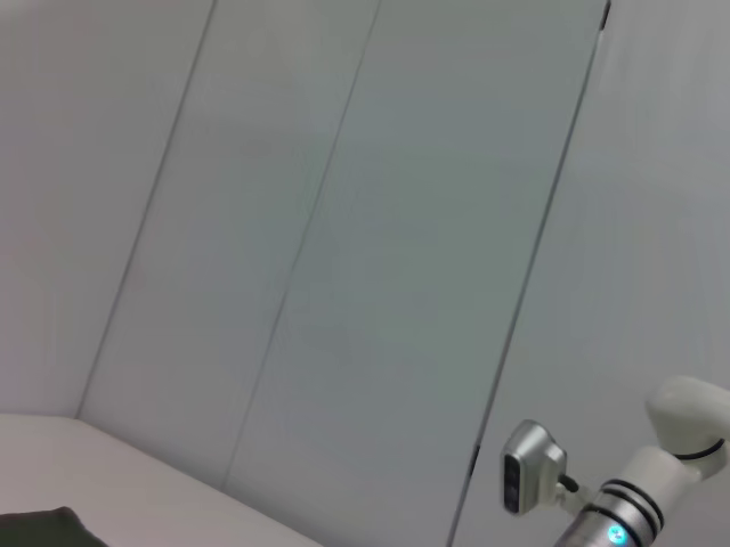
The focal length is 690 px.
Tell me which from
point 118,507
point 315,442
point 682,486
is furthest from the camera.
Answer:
point 315,442

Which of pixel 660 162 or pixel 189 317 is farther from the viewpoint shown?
pixel 189 317

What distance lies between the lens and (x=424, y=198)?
3.304 feet

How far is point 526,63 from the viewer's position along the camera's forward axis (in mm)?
988

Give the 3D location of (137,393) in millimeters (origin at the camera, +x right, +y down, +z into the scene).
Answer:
(-363, 192, 1153)

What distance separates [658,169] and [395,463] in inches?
19.99

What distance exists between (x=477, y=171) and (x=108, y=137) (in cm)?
60.3

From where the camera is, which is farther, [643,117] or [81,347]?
[81,347]

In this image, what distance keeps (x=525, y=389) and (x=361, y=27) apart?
63.2cm

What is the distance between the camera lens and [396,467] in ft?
3.061

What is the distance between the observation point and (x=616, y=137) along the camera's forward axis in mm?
908

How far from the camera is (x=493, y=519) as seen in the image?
86.4cm

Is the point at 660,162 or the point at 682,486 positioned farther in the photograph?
the point at 660,162

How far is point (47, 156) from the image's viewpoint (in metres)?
1.073

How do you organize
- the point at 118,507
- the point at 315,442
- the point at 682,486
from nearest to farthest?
the point at 682,486 < the point at 118,507 < the point at 315,442

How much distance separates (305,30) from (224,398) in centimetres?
62.3

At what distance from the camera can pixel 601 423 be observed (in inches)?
32.90

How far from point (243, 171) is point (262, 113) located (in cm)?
10.5

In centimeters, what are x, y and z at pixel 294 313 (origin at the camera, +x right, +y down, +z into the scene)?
(-9.6, 5.6, 105.8)

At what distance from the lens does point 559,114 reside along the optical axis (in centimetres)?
94.9

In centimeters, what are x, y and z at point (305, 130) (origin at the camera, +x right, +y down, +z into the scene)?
(-8.5, -23.9, 112.9)

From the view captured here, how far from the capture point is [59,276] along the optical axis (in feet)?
3.700

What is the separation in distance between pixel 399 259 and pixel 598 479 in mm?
388
